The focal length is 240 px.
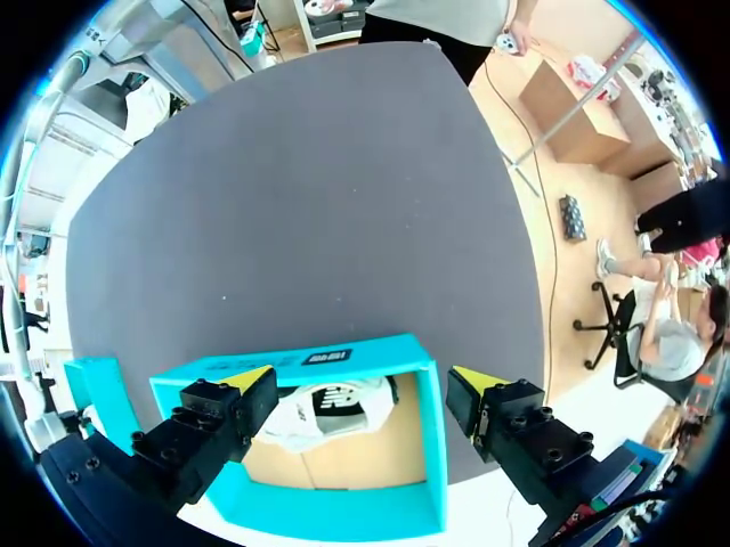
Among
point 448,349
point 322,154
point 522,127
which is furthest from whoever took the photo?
point 522,127

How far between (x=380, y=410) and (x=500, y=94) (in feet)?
6.241

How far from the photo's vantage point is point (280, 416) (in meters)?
0.247

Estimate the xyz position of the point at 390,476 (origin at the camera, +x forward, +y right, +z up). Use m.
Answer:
(0.320, 0.049, -0.351)

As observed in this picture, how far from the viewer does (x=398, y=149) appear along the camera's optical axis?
35.3 centimetres

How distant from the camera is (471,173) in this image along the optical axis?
34.4cm

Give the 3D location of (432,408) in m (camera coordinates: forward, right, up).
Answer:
(0.210, 0.070, -0.130)

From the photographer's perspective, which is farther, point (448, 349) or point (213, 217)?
point (213, 217)

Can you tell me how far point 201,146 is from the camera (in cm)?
38.0

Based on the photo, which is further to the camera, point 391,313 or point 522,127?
point 522,127

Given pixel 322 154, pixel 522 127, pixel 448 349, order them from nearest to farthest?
pixel 448 349 → pixel 322 154 → pixel 522 127

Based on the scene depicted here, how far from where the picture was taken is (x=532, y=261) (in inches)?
13.08

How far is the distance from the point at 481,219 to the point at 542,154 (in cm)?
140.1

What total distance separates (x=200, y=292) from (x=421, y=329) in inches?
14.97

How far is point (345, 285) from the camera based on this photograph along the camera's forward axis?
34.7 cm

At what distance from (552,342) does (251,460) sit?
146.1 cm

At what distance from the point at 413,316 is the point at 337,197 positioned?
21.1cm

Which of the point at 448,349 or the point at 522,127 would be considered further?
the point at 522,127

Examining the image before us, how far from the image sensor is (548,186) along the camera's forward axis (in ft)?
3.493

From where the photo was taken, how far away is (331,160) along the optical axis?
14.11 inches

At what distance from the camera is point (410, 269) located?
34.3 cm

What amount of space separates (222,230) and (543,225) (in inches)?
57.29

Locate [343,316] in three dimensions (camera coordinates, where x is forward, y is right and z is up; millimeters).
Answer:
(345, -28, -54)
